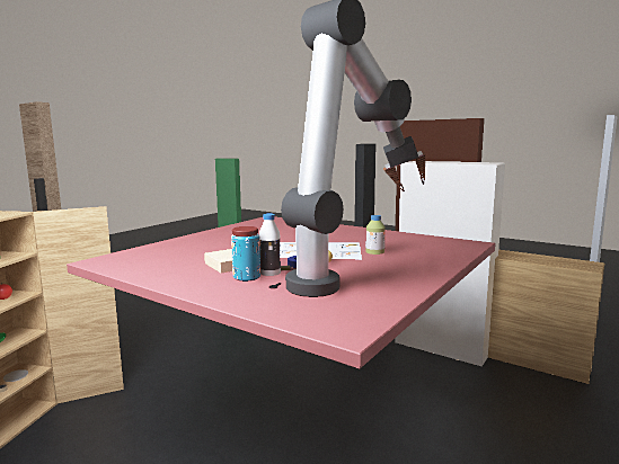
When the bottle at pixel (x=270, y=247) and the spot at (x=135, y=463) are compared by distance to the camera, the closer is the bottle at pixel (x=270, y=247).
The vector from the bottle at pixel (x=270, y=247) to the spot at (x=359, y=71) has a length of 0.5 meters.
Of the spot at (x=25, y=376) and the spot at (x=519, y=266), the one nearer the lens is the spot at (x=25, y=376).
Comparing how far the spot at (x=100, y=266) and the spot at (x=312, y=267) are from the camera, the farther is the spot at (x=100, y=266).
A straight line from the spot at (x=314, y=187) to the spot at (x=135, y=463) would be 1.4 meters long.
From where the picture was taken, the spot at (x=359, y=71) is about 1.1 meters away.
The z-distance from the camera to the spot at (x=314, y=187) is 1.0 meters.
